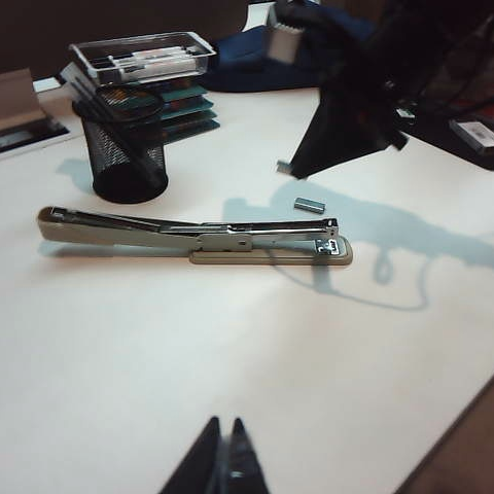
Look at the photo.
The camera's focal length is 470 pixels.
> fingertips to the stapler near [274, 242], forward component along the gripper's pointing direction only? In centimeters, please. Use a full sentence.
Ignoring sideways offset, the stapler near [274, 242] is ahead of the fingertips along the gripper's axis by 33.0 cm.
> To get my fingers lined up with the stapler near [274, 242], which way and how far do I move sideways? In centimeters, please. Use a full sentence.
The left-right offset of the stapler near [274, 242] with respect to the end effector is 1.0 cm right.
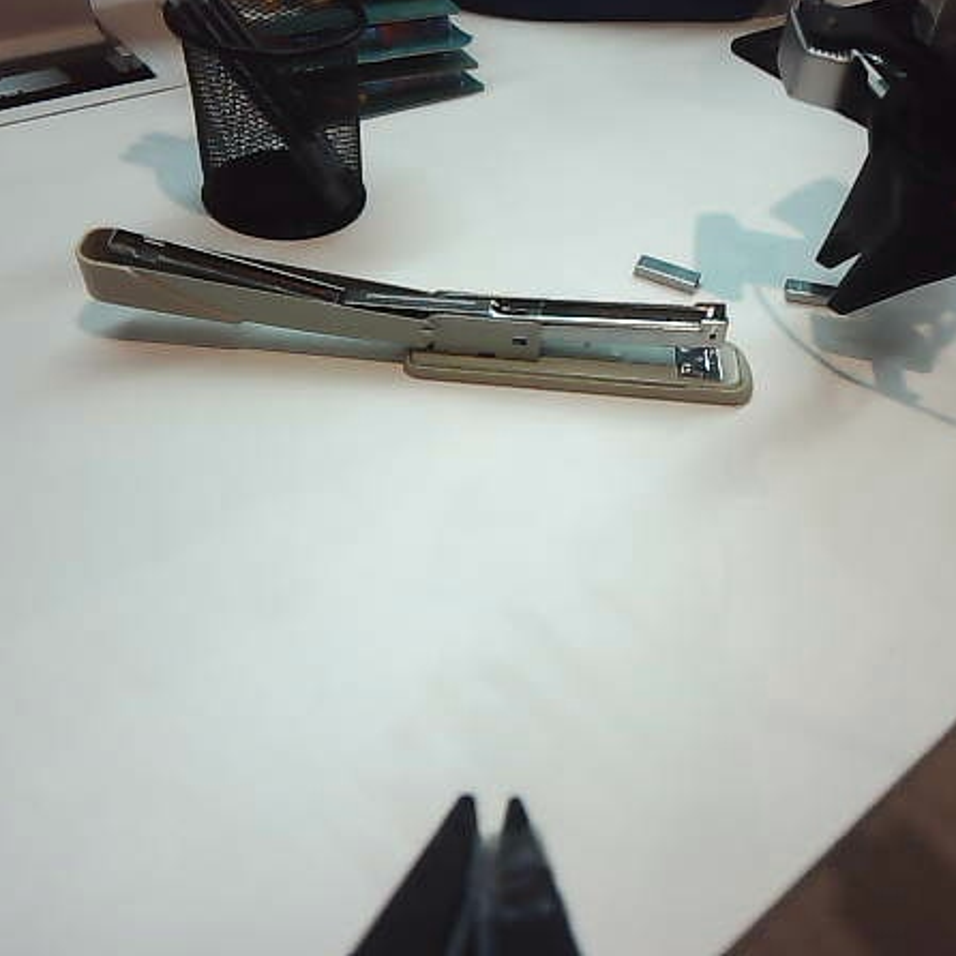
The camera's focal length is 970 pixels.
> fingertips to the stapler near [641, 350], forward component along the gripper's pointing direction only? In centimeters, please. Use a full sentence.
Ignoring sideways offset, the stapler near [641, 350] is ahead of the fingertips along the gripper's axis by 35.0 cm.
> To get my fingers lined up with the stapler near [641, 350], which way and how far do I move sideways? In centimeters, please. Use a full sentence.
The left-right offset of the stapler near [641, 350] with respect to the end effector is 3.3 cm right.
